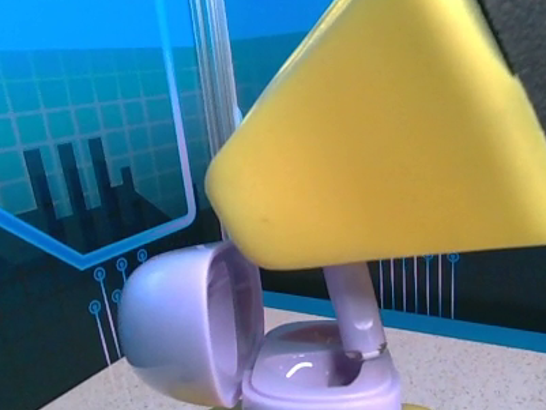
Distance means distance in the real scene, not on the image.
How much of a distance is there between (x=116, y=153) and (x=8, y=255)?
0.191 meters

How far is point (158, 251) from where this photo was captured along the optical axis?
790 millimetres

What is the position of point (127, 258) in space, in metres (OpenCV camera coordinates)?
(-0.199, 0.074, 0.744)

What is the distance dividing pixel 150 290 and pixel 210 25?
2.647ft

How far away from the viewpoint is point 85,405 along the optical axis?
0.632m

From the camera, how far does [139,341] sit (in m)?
0.064

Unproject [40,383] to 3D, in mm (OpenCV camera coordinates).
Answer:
(-276, 213, 639)

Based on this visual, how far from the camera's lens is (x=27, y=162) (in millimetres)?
626

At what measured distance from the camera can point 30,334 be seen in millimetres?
630

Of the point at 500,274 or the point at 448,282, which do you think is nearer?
the point at 500,274

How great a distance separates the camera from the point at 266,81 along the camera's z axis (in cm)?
81.9

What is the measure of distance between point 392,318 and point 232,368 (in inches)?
28.92

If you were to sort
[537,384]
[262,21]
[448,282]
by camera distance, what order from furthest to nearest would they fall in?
[262,21], [448,282], [537,384]

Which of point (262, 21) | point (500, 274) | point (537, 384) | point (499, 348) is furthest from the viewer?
point (262, 21)

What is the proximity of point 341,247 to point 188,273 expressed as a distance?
19 millimetres

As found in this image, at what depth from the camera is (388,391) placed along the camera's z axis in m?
0.059

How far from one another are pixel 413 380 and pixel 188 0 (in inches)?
24.51

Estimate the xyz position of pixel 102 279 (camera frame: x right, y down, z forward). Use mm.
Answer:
(-222, 99, 711)

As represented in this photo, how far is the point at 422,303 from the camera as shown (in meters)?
0.763

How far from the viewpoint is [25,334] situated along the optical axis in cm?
62.4

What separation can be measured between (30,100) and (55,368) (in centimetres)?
31.8

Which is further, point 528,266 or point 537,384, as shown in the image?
point 528,266

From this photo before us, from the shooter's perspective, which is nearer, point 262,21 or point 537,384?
point 537,384
